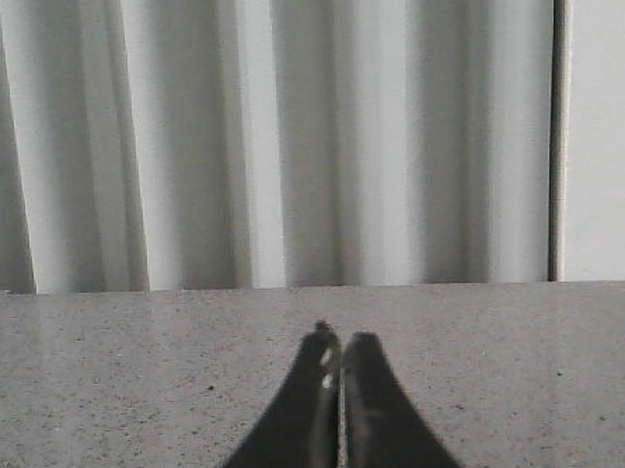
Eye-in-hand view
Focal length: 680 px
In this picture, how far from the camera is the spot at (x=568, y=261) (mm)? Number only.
680

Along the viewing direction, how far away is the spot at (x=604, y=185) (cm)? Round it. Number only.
65

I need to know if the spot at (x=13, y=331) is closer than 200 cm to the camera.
yep

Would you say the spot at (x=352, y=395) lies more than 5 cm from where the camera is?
yep

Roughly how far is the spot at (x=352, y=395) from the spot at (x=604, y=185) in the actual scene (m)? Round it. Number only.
0.63

